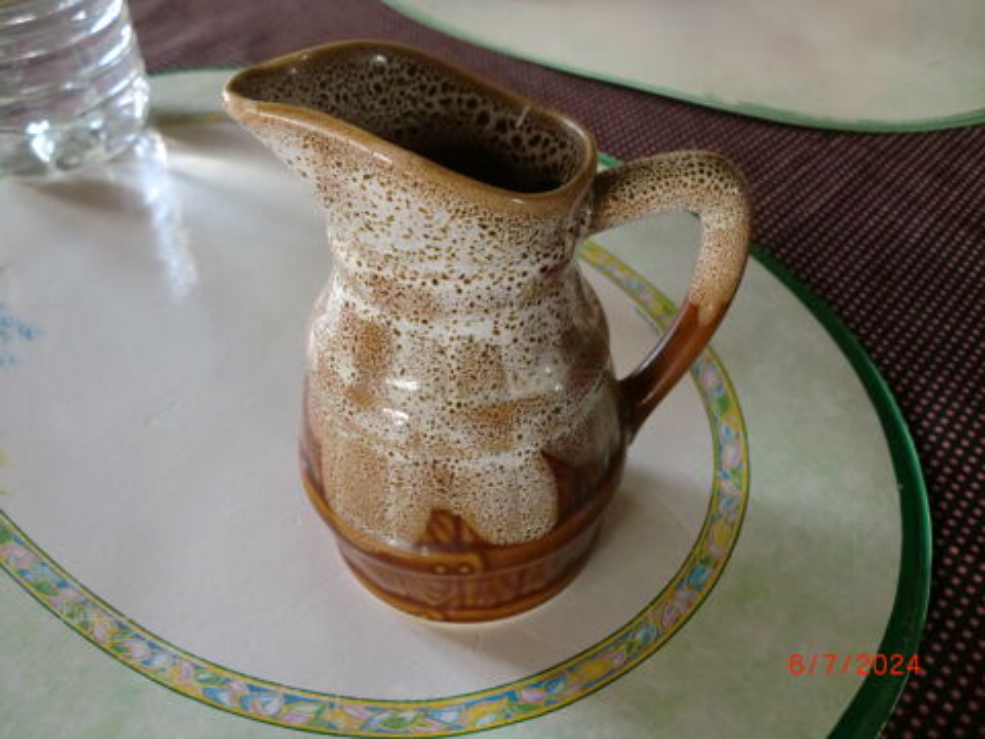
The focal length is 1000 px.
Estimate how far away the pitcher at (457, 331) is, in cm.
23.0
